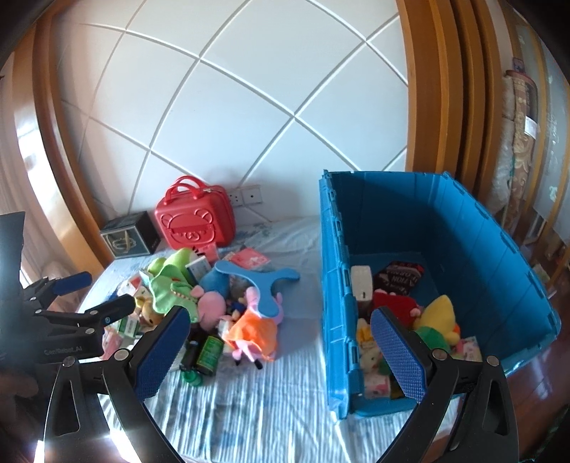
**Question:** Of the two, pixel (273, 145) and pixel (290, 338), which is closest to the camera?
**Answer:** Pixel (290, 338).

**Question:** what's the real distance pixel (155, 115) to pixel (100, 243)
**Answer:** 73.1 centimetres.

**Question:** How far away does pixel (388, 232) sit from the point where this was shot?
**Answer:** 65.4 centimetres.

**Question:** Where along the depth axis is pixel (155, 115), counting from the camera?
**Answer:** 67.9 centimetres.

